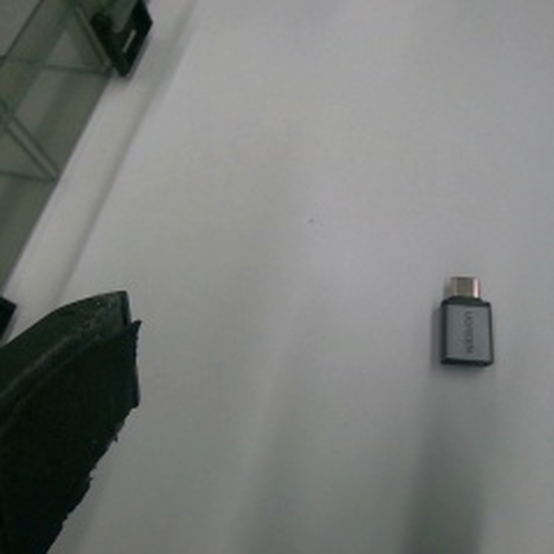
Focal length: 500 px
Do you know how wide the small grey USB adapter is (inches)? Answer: 0.6 in
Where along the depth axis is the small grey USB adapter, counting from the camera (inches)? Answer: 5.8 in
